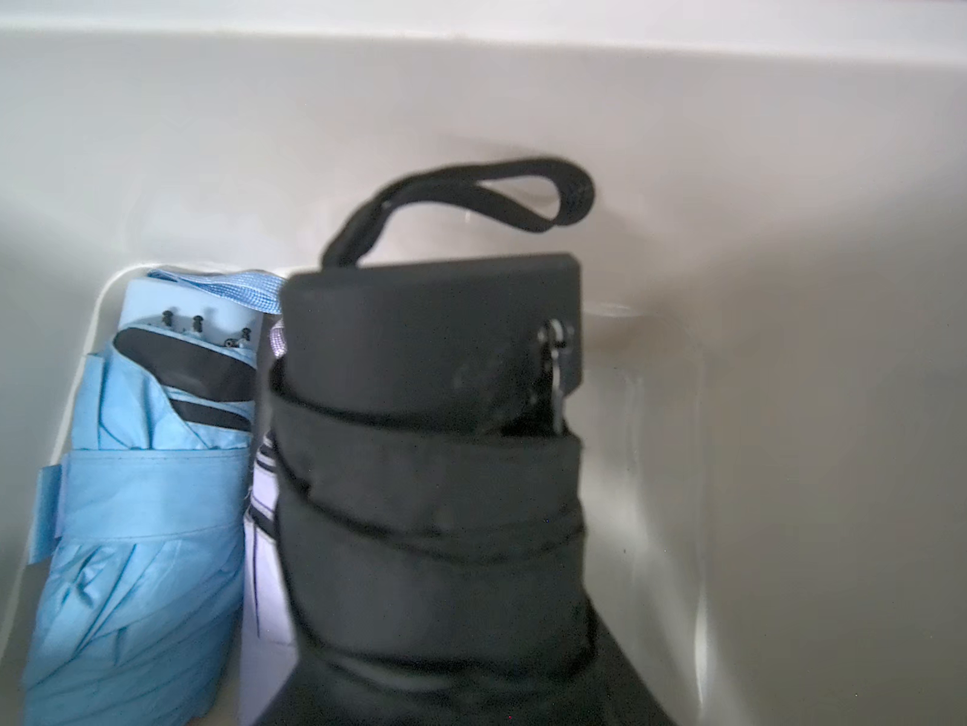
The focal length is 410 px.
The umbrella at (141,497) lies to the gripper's left.
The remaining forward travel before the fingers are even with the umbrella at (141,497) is 4.8 cm.
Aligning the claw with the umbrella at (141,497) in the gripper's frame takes 11.8 cm to the left and 2.1 cm down.
